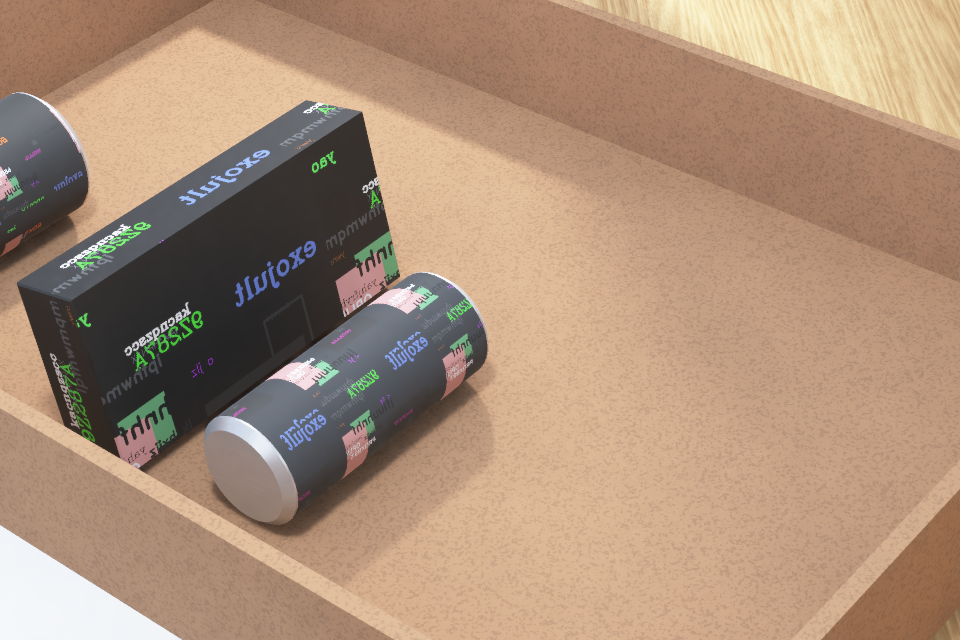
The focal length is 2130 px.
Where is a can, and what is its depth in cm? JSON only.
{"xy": [345, 398], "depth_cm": 89.3}
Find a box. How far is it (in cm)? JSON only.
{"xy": [212, 282], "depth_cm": 93.3}
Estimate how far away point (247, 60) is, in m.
1.21
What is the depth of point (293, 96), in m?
1.17
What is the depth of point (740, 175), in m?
1.08
